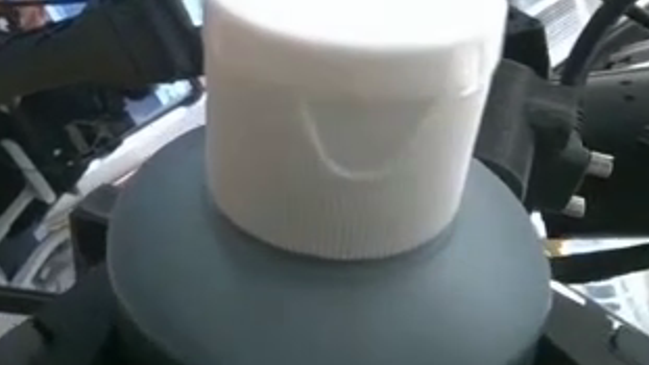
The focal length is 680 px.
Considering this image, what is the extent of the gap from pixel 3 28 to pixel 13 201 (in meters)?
0.518

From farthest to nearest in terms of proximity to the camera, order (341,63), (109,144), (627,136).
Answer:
(109,144) > (627,136) > (341,63)

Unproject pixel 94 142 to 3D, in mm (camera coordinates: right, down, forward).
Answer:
(-634, -109, 1811)

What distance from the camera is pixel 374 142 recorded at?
6.2 centimetres

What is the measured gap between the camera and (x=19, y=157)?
186.7 cm

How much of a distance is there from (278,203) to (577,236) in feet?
0.631

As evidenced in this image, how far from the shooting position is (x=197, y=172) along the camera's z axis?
0.261ft

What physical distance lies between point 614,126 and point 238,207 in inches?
7.41

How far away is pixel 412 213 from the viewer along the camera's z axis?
6.8 centimetres

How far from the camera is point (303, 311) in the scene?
0.219ft

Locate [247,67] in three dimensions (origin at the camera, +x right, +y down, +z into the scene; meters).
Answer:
(-0.007, -0.011, 0.062)

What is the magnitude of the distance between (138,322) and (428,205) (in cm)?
3.1

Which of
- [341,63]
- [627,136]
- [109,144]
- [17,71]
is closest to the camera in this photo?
[341,63]

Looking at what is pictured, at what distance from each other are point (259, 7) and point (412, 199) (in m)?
0.024

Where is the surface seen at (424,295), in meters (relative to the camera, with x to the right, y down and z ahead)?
(0.010, 0.011, 0.069)

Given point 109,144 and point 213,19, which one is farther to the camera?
point 109,144

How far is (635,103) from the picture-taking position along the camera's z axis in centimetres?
22.9

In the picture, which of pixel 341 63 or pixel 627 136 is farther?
pixel 627 136

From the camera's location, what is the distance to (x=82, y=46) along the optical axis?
1.563 ft

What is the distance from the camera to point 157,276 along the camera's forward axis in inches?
2.77

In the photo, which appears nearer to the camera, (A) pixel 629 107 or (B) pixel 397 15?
(B) pixel 397 15

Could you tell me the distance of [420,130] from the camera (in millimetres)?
63
